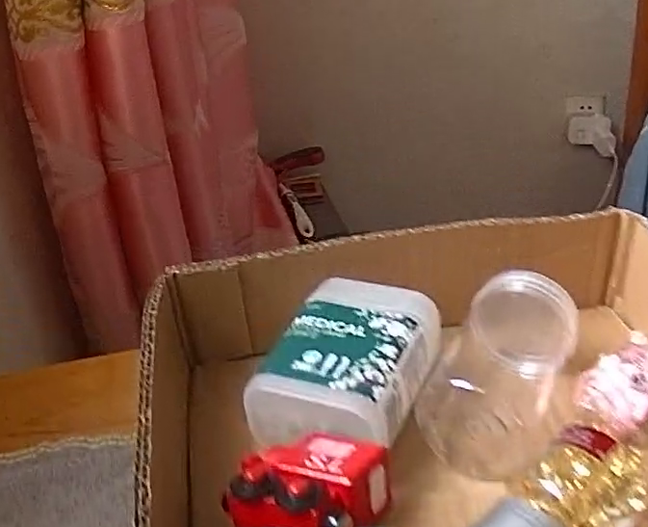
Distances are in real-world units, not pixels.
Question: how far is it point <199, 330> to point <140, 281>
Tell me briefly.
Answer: Roughly 34.6 centimeters.

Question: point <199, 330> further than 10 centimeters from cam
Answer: yes

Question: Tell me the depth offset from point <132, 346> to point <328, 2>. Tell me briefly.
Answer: by 51.0 centimeters

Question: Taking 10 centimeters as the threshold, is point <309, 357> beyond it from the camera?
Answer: yes

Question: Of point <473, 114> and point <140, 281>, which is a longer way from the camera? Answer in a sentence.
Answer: Point <473, 114> is the farther one.

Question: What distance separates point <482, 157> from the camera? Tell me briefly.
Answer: Estimated at 140.0 centimeters.

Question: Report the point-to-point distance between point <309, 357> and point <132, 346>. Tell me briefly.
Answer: Best guess: 45.1 centimeters.

